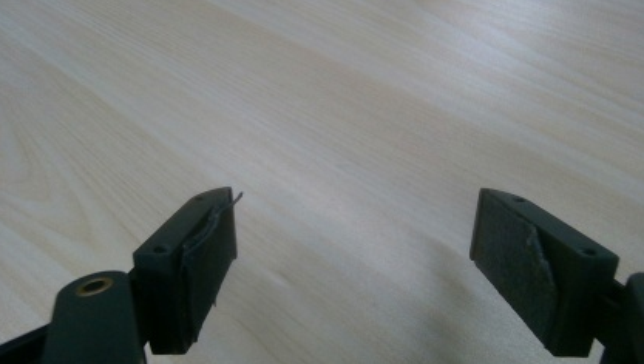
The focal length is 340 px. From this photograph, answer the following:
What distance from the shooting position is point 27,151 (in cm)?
15.2

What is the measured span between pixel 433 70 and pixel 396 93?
0.89 inches

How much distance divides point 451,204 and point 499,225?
1.77 inches

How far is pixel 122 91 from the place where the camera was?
0.164 meters

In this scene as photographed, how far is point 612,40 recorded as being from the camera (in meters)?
0.158

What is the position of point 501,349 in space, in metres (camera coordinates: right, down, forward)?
(0.056, 0.053, 0.104)

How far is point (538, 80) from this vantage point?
15.0 centimetres

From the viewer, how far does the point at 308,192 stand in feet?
0.436

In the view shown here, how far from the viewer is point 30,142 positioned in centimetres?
15.4

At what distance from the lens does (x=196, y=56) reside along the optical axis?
6.76 inches

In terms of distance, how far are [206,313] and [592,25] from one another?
21.0 cm

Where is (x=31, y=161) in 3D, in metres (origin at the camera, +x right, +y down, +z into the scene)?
(-0.130, -0.009, 0.149)

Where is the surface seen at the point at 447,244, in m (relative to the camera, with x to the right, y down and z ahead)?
(0.045, 0.022, 0.120)

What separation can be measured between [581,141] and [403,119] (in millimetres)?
71

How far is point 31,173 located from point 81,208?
0.033 meters

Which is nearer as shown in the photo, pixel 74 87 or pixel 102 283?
pixel 102 283

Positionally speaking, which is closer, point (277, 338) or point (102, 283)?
point (102, 283)

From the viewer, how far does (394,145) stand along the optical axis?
0.140 m

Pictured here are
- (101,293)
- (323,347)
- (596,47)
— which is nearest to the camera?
(101,293)

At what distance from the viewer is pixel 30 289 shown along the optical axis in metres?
0.123

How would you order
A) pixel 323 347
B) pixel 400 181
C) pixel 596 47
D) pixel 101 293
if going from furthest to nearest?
1. pixel 596 47
2. pixel 400 181
3. pixel 323 347
4. pixel 101 293

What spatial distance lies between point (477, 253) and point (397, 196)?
35mm

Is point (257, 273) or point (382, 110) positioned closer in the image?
point (257, 273)
